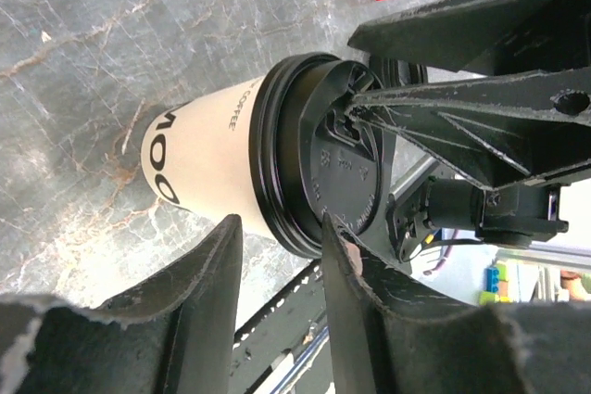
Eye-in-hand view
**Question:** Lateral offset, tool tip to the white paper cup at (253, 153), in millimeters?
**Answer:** 9 millimeters to the left

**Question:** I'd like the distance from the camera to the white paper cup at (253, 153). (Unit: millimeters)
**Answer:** Roughly 145 millimeters

